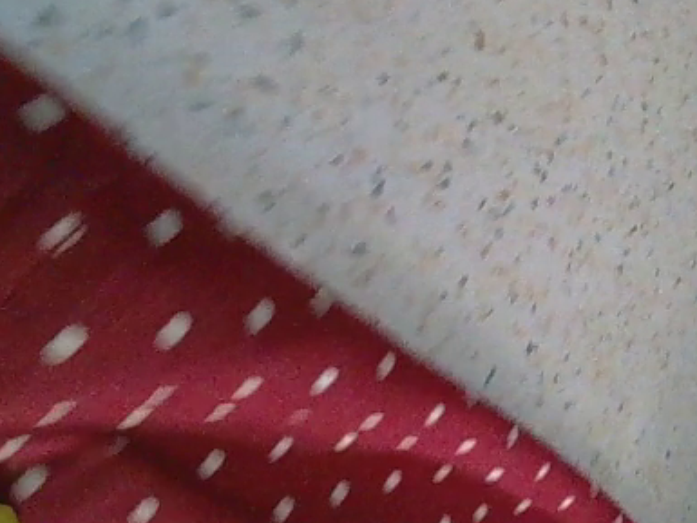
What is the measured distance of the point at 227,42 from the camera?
0.12m

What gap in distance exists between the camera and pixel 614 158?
0.21m

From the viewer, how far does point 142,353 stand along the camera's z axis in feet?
0.32

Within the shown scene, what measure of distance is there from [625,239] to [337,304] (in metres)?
0.13

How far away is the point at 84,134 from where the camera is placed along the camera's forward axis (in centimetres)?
9.4

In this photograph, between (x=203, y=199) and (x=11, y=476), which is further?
(x=203, y=199)

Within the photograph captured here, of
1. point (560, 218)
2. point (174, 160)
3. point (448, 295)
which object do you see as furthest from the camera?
point (560, 218)

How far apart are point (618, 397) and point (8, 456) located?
0.19 m

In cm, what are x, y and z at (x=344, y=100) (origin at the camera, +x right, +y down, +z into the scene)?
(-0.1, -3.1, 13.8)

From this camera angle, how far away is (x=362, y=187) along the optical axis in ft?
0.47

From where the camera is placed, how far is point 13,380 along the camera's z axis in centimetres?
8.9

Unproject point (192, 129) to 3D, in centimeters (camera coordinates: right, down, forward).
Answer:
(-2.6, -2.2, 11.7)

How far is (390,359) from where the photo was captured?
12.9 cm

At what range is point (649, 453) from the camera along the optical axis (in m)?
0.25

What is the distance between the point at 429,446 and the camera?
5.53 inches

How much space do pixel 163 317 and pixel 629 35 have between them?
0.562 ft

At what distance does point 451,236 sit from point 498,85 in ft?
0.13

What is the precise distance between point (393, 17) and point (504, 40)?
3.7 cm

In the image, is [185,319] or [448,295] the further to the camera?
[448,295]

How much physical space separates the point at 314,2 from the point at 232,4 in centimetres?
1.8

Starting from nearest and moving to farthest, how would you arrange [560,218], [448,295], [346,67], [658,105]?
[346,67]
[448,295]
[560,218]
[658,105]

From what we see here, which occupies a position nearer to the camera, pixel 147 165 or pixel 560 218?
pixel 147 165

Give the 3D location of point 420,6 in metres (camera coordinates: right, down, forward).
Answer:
(0.015, -0.054, 0.150)
